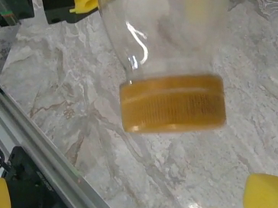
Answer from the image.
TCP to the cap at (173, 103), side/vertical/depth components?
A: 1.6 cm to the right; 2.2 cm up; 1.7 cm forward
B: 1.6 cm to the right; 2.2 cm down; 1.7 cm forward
A

